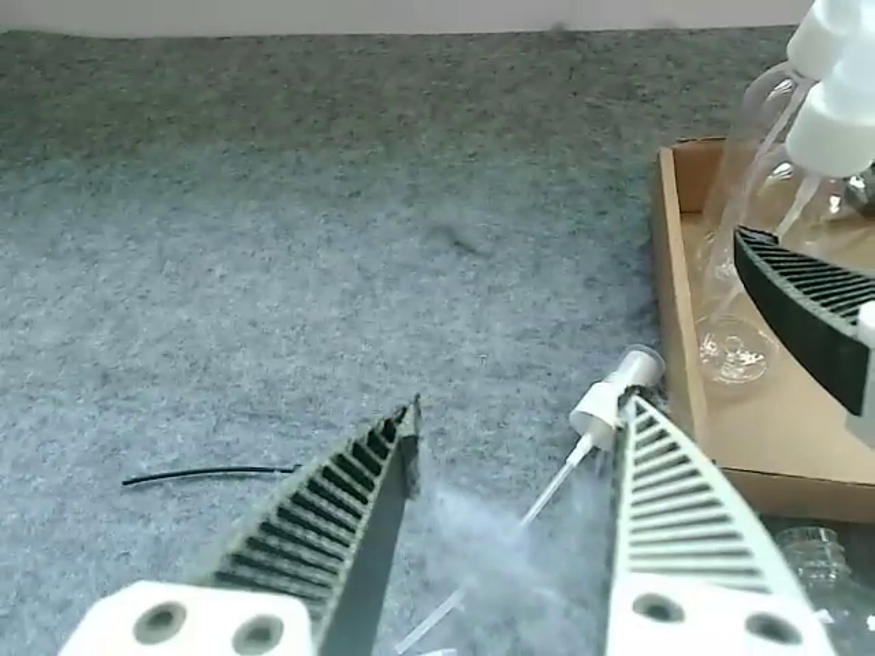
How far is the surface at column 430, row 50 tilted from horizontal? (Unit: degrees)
about 0 degrees
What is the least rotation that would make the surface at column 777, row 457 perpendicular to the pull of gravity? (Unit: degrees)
about 1 degree
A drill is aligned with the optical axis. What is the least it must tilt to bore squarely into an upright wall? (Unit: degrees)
about 56 degrees
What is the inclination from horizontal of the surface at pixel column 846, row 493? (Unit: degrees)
about 88 degrees
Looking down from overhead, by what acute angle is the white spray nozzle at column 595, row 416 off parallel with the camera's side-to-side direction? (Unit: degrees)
about 51 degrees
